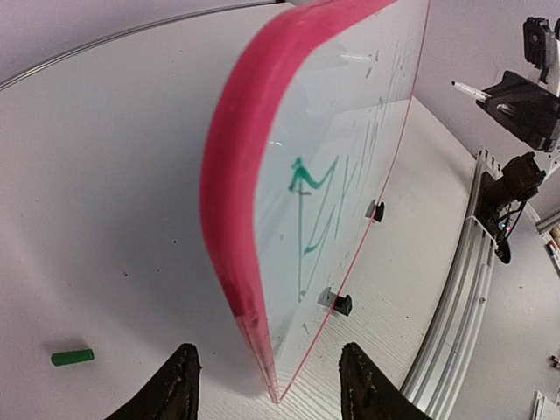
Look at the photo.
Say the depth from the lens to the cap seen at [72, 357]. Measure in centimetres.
Somewhere near 20.9 cm.
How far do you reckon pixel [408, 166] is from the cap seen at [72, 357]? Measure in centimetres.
About 58.3 cm apart.
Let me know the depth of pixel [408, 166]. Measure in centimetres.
Around 52.2 cm.
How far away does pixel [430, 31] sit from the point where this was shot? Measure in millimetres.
595 mm.
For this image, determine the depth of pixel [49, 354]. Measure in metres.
I'd estimate 0.204 m.
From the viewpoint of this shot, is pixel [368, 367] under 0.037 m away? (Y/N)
N
